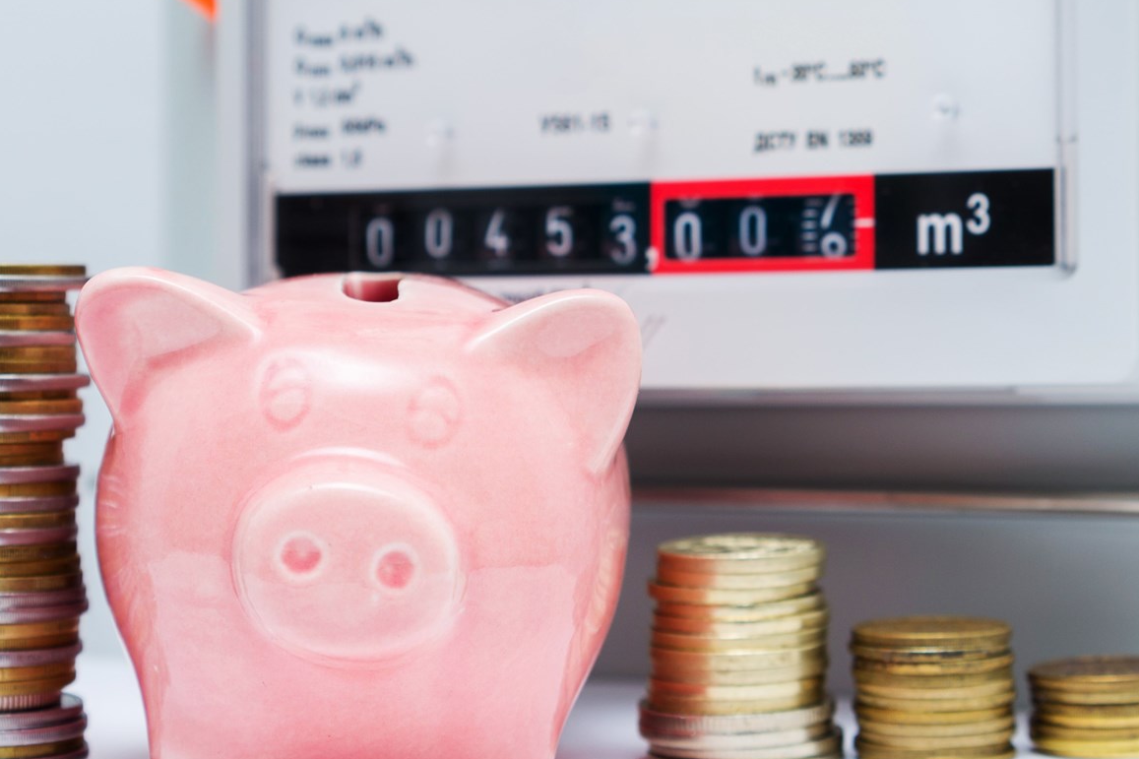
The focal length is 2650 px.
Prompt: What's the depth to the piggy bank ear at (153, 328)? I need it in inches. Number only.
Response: 10.6

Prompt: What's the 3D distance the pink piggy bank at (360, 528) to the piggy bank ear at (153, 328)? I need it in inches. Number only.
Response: 1.3

